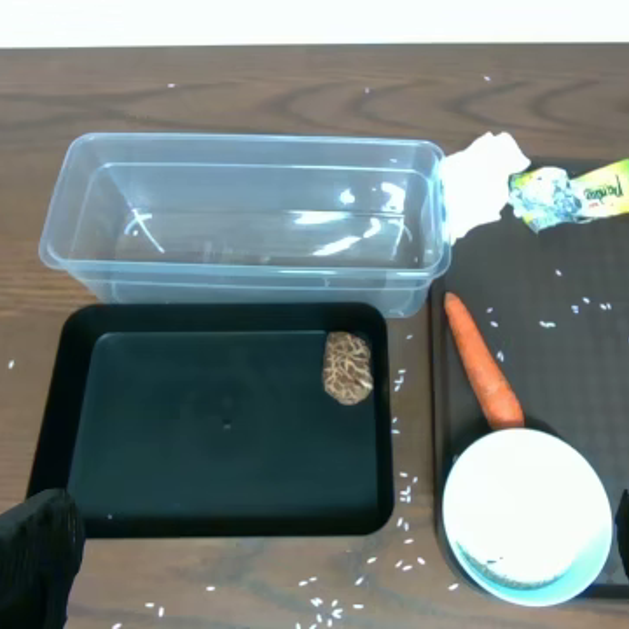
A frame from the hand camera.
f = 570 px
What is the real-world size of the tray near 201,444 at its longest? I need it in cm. 27.6 centimetres.
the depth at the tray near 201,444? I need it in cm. 46.8 centimetres.
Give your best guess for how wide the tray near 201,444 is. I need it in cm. 18.7 centimetres.
